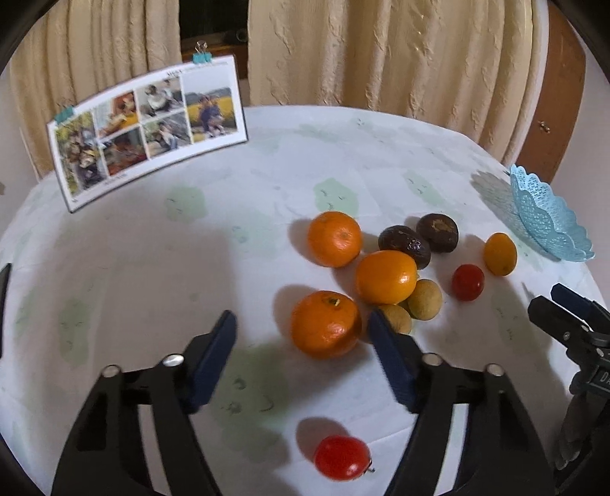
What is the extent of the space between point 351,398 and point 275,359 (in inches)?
1.94

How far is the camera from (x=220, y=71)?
0.240 metres

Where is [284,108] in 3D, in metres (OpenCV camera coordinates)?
(-0.034, -0.261, 0.370)

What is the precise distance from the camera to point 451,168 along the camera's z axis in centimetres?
31.5

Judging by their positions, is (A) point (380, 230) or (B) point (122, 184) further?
(B) point (122, 184)

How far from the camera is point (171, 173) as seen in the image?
25.6cm

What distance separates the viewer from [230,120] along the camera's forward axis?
0.286 m

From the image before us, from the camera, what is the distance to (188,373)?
6.5 cm

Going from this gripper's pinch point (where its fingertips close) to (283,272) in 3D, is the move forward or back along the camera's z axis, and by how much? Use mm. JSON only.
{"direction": "forward", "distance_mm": 36}

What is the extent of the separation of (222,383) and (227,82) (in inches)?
13.72

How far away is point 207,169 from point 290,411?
0.266 meters

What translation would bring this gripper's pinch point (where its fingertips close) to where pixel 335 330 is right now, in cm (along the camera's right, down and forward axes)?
(1.6, 0.4, -2.2)

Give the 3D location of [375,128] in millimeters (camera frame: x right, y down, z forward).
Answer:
(137, -231, 384)

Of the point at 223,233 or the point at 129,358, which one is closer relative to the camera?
the point at 129,358

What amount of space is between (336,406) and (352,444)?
0.029m

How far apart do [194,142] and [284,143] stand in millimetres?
128

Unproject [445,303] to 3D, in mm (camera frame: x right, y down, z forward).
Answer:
(109, 40, 153)

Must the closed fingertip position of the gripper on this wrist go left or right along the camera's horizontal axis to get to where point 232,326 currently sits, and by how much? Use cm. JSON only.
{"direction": "left", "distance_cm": 3.3}

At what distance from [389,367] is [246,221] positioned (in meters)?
0.162

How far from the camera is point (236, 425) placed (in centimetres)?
9.7

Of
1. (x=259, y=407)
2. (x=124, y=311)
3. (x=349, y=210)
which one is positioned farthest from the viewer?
(x=349, y=210)

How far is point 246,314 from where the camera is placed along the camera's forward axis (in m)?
0.143

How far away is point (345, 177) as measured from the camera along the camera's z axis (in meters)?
0.256

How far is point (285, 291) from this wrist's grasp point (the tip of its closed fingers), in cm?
2.9

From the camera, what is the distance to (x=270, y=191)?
9.08 inches

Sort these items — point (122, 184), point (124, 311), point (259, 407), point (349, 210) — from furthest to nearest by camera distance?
point (122, 184) → point (349, 210) → point (124, 311) → point (259, 407)

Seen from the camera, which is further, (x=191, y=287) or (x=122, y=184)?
(x=122, y=184)
